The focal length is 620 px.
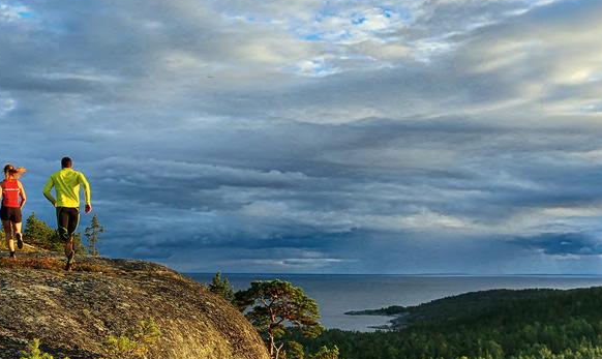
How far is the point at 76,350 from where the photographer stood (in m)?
11.3

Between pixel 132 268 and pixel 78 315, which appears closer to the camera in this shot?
pixel 78 315

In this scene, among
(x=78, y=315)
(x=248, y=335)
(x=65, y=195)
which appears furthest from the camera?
(x=248, y=335)

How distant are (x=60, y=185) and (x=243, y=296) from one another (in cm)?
2236

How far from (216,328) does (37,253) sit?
28.5ft

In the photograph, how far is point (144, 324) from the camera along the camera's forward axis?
11235 millimetres

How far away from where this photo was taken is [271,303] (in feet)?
128

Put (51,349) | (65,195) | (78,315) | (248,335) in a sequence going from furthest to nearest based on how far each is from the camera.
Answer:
(248,335)
(65,195)
(78,315)
(51,349)

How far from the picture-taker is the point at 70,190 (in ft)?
56.5

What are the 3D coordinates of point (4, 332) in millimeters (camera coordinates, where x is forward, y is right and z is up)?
(11349, -5755, -2968)

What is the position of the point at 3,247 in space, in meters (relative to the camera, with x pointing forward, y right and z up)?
(24.51, -12.37, -2.83)

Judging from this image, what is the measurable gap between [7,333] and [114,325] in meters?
2.84

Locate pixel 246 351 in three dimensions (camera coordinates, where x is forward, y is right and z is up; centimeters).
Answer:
(1895, -172, -540)

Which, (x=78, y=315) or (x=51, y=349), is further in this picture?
(x=78, y=315)

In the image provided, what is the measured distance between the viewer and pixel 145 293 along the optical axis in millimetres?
17031

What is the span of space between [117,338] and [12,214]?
10.0 m

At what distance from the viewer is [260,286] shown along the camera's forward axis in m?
37.7

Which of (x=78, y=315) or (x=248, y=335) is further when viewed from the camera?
(x=248, y=335)

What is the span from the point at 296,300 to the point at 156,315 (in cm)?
2301

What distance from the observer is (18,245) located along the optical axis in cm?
2385

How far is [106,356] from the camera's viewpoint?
11.0 metres

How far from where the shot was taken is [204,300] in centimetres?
1930

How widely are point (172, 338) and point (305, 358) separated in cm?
3119
